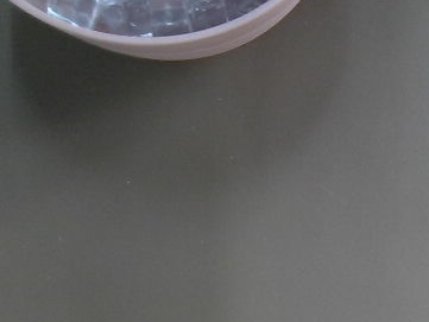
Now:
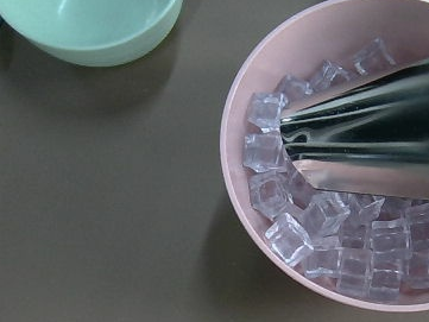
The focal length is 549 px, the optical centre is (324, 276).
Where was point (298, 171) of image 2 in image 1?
out of view
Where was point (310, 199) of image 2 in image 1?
out of view
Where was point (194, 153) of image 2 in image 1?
out of view
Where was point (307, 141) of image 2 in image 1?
out of view
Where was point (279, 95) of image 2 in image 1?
out of view
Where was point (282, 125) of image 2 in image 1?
out of view
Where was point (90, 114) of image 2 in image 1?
out of view
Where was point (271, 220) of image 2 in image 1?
out of view
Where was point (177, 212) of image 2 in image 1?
out of view
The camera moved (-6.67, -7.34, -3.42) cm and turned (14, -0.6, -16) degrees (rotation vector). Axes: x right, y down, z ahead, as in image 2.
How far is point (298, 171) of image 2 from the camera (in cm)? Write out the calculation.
In image 1: out of view, so can't triangulate
Estimated depth ≈ 33.6 cm
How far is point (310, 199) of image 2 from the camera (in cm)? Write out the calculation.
In image 1: out of view, so can't triangulate
Estimated depth ≈ 34.2 cm
